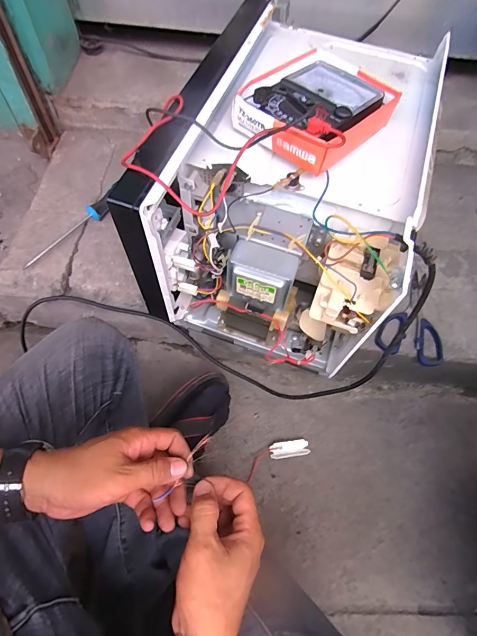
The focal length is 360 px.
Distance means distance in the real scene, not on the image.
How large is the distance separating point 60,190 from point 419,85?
622mm

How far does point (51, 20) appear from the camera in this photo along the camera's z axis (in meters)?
0.66

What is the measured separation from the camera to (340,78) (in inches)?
17.03

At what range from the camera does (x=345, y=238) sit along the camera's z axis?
0.40 m

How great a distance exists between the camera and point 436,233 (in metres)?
0.67

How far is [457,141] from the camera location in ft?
2.37

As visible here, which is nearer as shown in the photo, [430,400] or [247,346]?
[247,346]

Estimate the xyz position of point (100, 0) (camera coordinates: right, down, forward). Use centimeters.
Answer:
(-27.7, -63.5, 72.7)

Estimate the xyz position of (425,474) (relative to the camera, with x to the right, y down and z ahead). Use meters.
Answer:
(0.350, 0.292, 0.680)

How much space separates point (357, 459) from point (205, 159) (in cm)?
58.8

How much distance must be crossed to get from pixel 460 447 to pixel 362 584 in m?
0.31

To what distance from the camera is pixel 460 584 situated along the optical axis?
0.61m

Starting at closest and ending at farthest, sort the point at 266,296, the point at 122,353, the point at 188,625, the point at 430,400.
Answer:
the point at 188,625 → the point at 266,296 → the point at 122,353 → the point at 430,400

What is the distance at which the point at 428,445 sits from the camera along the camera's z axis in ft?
2.31

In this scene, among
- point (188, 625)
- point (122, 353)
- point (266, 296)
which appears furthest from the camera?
point (122, 353)

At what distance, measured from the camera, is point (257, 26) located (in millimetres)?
479

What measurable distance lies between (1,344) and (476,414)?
3.206 feet

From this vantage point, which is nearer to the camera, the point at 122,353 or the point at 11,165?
the point at 122,353

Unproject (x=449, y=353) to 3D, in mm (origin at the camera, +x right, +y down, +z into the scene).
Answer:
(330, 55, 568)

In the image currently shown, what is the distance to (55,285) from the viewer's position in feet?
1.99

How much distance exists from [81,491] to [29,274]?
1.387ft

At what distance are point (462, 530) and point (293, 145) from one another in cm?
71.1

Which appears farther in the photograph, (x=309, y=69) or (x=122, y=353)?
(x=122, y=353)
